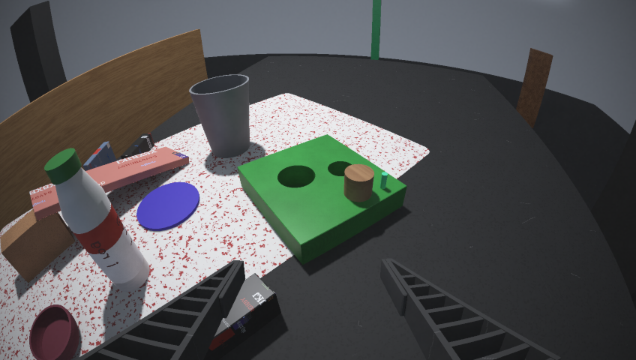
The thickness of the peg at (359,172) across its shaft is 2.9 cm.
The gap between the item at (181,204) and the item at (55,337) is 13.5 cm.
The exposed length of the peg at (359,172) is 2.5 cm.
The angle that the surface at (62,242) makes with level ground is 90 deg.
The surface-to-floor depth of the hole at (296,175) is 2.7 cm.
